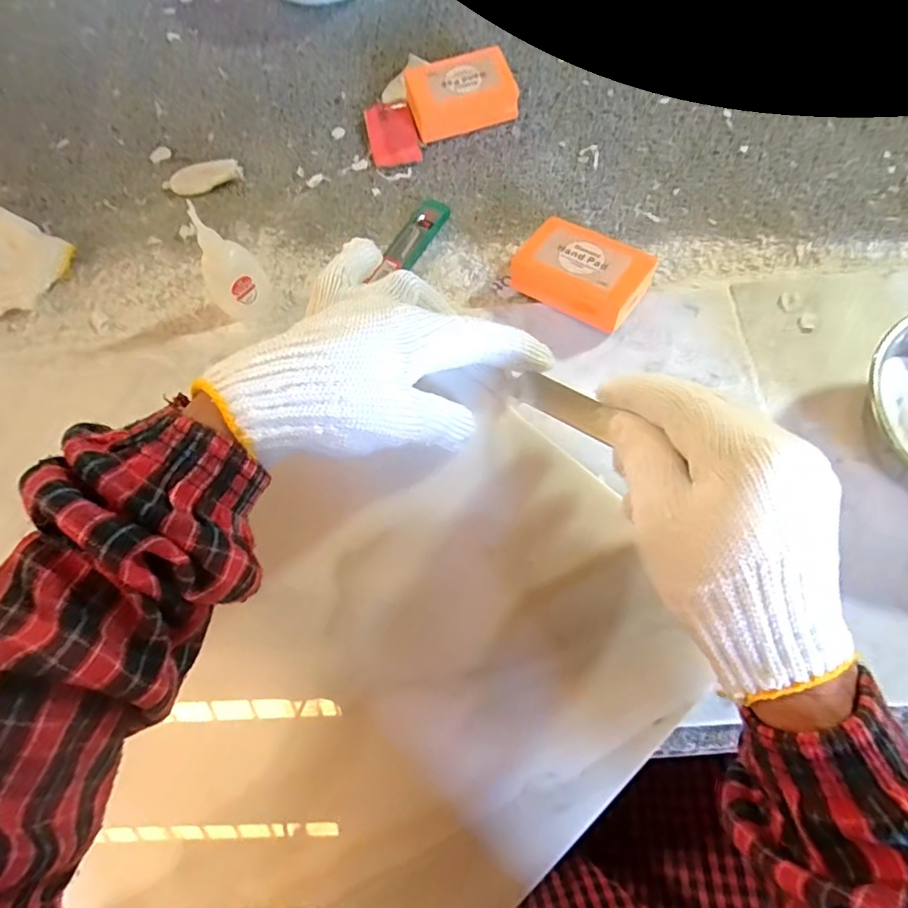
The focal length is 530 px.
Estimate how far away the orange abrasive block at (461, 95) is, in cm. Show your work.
Opposite edges: (408, 108), (515, 79)
Actual size: about 10.2 cm
Apparent size = sqrt((515 - 408)^2 + (108 - 79)^2) = 111 px
Distance from the camera = focal length * actual size / apparent size = 530 * 10.2 / 111 = 48.7 cm
